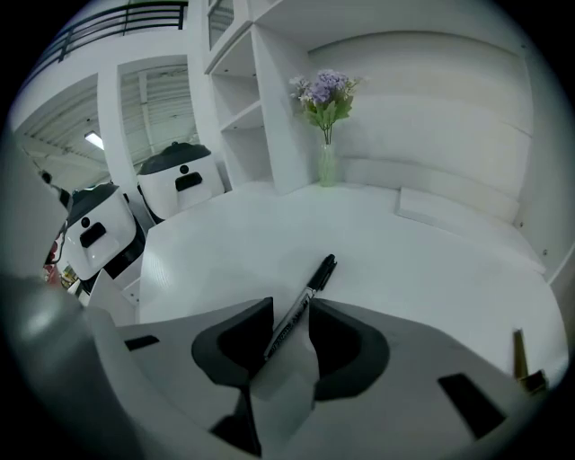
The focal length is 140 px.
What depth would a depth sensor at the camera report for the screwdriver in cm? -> I can't see the screwdriver here.
Under 100 cm from the camera, the spot at (262, 194)? -> Yes
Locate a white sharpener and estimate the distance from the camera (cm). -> I can't spot any white sharpener.
How far is the spot at (397, 305) from where the picture was taken in cm? -> In this image, the depth of the spot at (397, 305) is roughly 9.8 cm.
